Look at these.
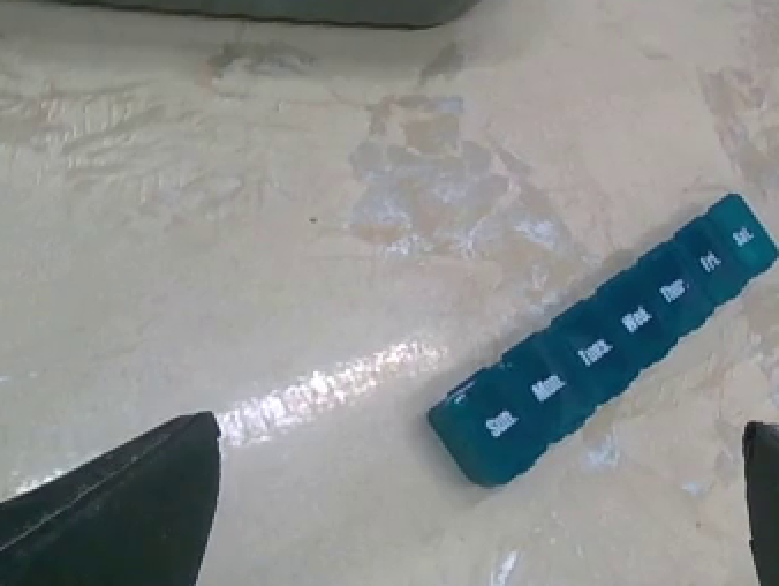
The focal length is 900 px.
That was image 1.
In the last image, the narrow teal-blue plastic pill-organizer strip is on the right.
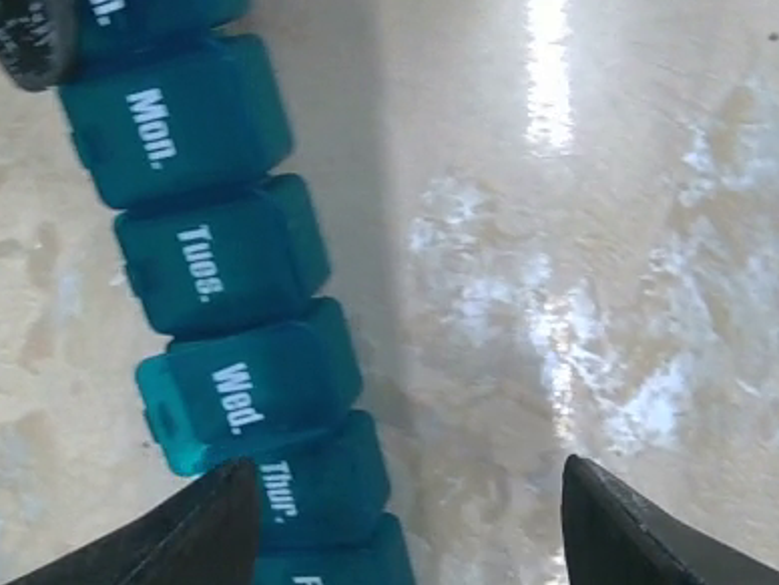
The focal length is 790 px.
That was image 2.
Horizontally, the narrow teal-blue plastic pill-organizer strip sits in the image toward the left.
